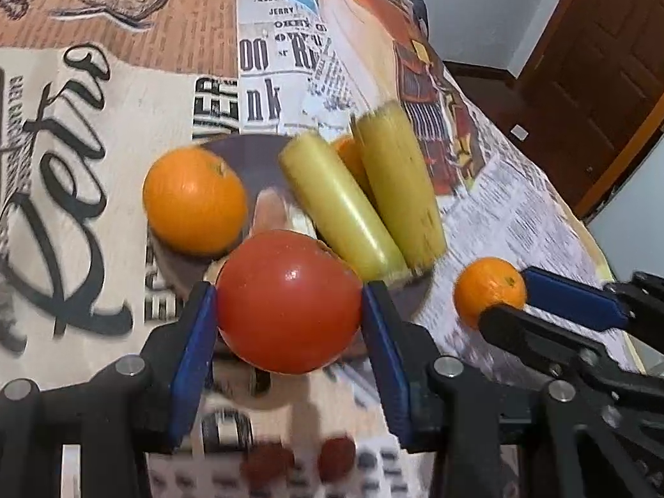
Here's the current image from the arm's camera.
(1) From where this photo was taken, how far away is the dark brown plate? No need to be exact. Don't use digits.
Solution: Thirty centimetres.
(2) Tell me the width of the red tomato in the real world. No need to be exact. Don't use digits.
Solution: Five centimetres.
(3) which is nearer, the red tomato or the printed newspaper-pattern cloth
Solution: The red tomato.
